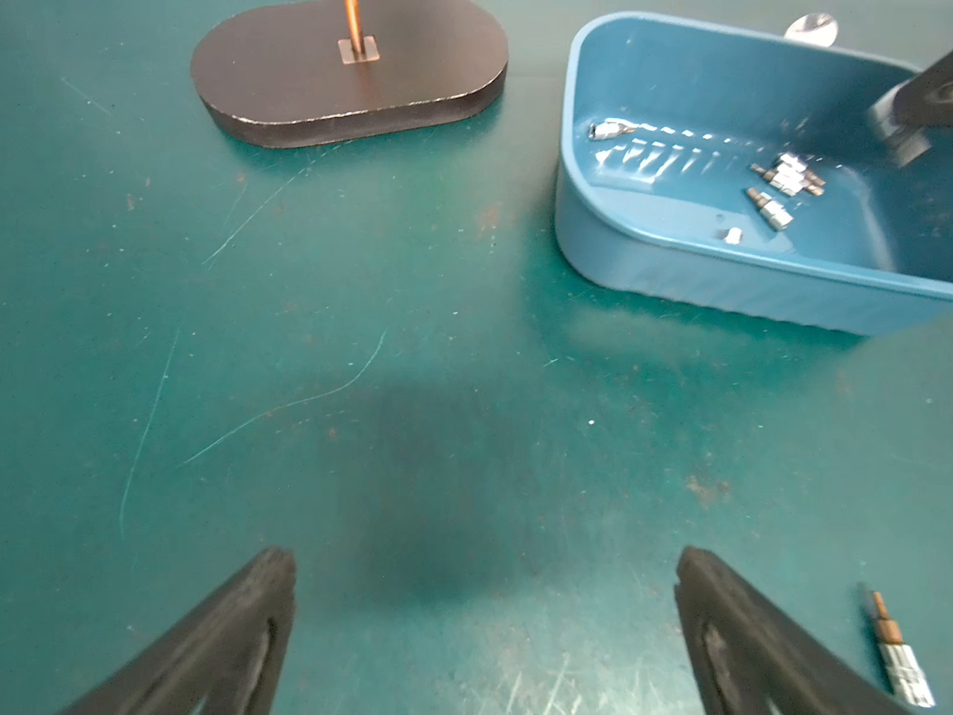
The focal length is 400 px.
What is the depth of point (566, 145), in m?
0.191
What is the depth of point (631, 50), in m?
0.245
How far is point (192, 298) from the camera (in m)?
0.216
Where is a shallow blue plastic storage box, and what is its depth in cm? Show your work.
Location: (726, 290)
Edges: (783, 321), (830, 46)
Apparent span = sqrt((830 - 783)^2 + (321 - 46)^2) = 279 px
Real span ≈ 15.6 cm
Distance from the camera = focal length * real span / apparent span = 400 * 15.6 / 279 = 22.4 cm
